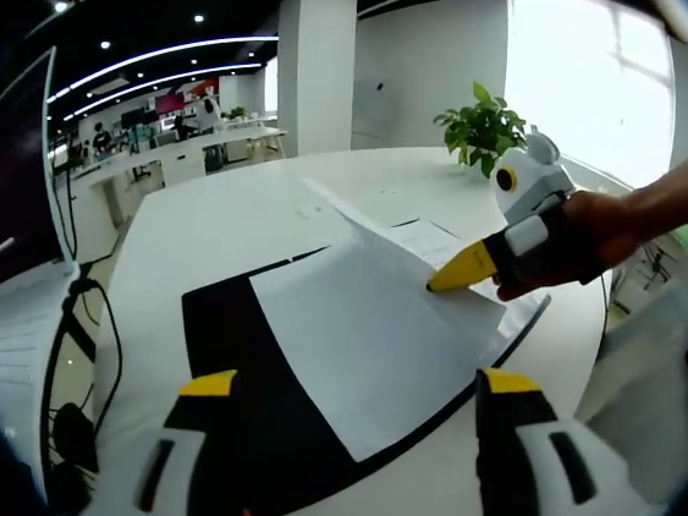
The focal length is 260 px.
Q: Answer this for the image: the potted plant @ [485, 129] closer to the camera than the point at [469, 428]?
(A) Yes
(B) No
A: B
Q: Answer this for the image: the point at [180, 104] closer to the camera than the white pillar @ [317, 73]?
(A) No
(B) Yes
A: A
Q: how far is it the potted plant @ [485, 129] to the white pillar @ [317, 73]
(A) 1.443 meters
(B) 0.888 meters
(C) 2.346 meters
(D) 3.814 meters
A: C
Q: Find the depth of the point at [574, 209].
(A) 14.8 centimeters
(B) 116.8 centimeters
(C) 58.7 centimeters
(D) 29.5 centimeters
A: A
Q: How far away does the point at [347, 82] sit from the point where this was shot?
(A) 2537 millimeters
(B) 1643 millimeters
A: A
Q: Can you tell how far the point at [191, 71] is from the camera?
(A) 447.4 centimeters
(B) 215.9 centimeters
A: A
